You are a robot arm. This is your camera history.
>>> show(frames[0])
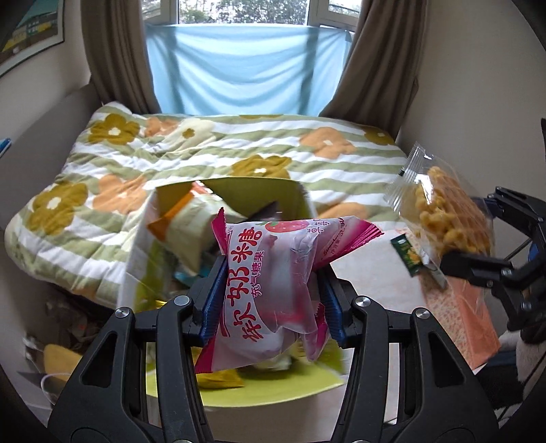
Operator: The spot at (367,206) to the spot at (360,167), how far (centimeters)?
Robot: 27.0 cm.
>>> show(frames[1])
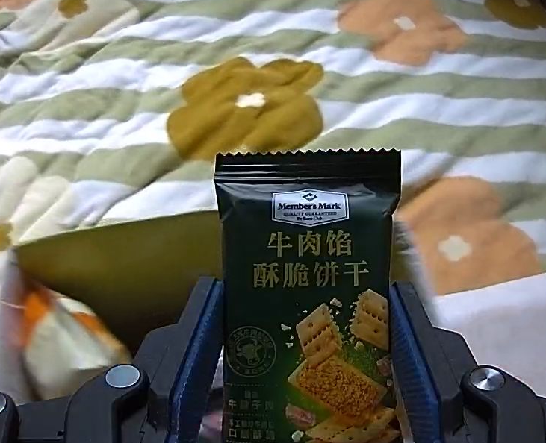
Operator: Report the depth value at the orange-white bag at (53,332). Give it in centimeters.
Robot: 23.3 cm.
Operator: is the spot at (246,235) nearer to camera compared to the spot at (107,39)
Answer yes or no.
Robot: Yes.
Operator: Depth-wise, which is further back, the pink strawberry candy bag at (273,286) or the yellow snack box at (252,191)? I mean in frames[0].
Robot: The yellow snack box.
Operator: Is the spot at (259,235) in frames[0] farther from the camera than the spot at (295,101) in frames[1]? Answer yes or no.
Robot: No.
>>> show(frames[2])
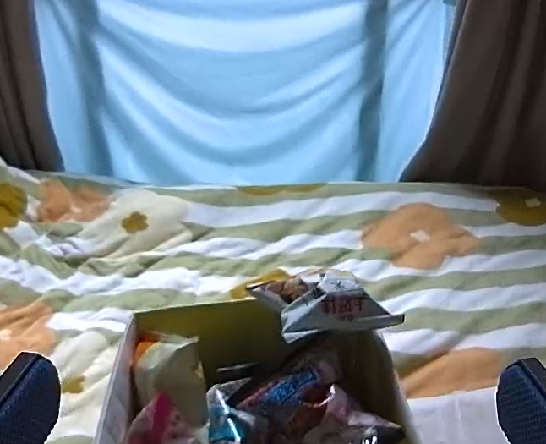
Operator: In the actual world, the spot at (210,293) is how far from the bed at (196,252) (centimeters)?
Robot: 17.5 cm.
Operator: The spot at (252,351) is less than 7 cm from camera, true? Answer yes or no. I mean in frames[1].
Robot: No.
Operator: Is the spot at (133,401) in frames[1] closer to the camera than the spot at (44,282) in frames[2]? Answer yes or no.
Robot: Yes.
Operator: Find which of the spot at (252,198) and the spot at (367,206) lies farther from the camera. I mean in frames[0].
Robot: The spot at (367,206).
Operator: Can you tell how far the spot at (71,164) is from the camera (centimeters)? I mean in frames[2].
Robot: 161.6 cm.
